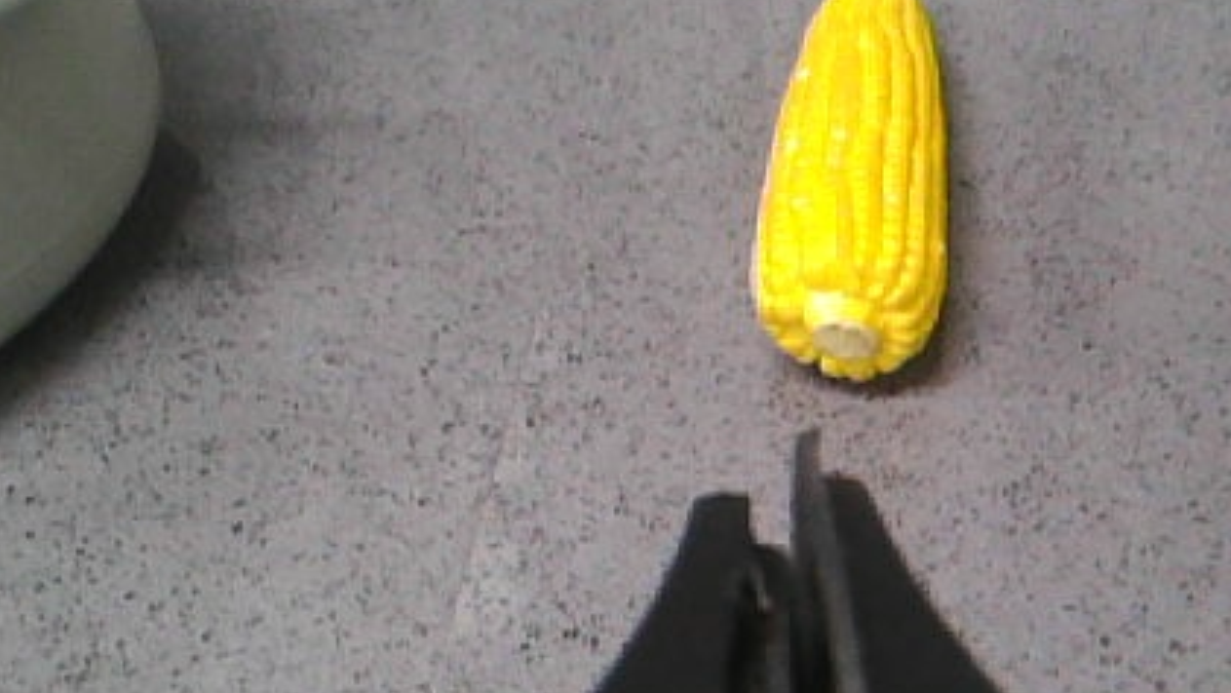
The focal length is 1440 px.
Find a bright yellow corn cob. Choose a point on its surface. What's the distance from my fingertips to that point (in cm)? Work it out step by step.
Where the fingertips would meet: at (793, 600), depth ≈ 11.7 cm
Bright yellow corn cob: at (855, 197), depth ≈ 37.8 cm
Forward = object depth - fingertip depth = 37.8 - 11.7 = 26.1 cm
Right of the fingertips ≈ 2.3 cm
Down from the fingertips ≈ -3.4 cm
Distance = sqrt(forward^2 + right^2 + down^2) = sqrt(26.1^2 + 2.3^2 + (-3.4)^2) = 26.4 cm
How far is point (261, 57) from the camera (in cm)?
52.7
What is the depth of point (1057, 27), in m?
0.51
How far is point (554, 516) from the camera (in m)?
0.36
